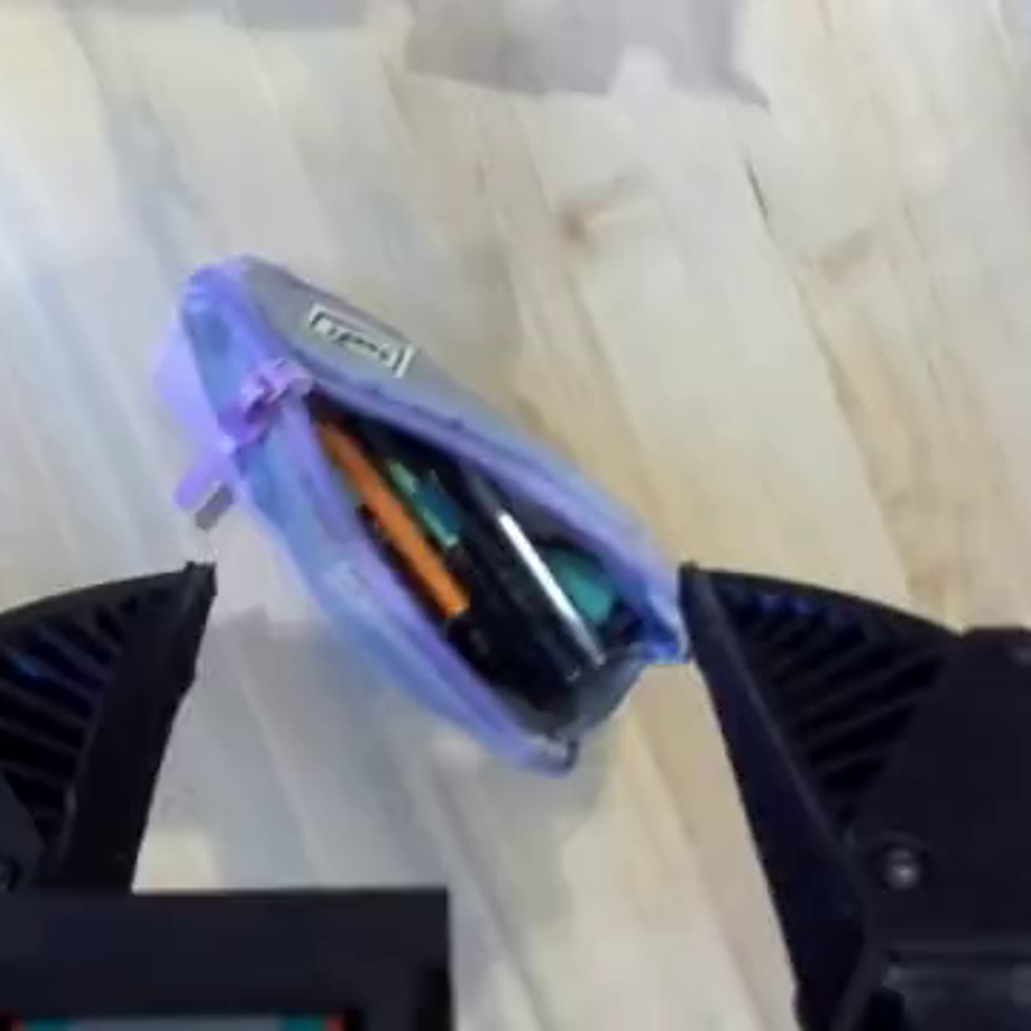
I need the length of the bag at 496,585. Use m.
About 0.210 metres, I think.

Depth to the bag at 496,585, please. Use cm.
The bag at 496,585 sits about 39.0 centimetres away.

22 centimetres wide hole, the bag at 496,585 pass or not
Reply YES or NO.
YES

